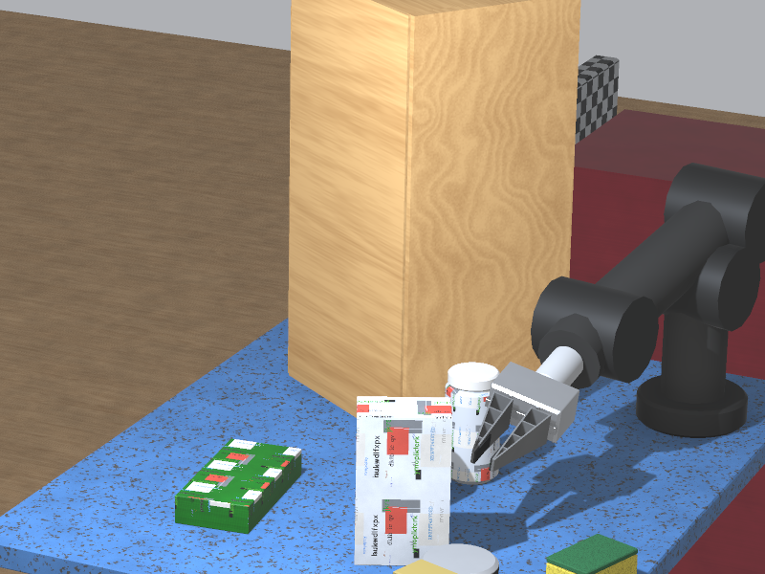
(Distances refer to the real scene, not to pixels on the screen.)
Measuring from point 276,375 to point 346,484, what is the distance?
0.35 m

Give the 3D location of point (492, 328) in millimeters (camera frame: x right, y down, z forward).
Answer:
(132, 50, 3603)

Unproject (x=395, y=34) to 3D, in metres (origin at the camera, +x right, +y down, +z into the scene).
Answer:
(0.015, -0.288, 3.443)

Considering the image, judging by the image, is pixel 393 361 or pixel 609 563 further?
pixel 393 361

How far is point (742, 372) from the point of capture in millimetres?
4646

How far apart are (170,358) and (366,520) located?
9.663 ft

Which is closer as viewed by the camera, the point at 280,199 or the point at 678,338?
the point at 678,338

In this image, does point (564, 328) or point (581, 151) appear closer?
point (564, 328)

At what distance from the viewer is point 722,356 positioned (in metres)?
3.63

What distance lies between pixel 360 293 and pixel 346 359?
100 millimetres

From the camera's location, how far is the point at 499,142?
11.564 ft

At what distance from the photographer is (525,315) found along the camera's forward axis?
3623 millimetres

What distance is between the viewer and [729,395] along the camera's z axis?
3664 millimetres

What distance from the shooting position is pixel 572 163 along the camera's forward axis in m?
3.59

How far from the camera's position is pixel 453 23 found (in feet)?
11.28

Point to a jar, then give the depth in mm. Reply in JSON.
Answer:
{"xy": [469, 420], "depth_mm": 3448}

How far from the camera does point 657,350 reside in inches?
184.88

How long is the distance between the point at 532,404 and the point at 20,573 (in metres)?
2.02
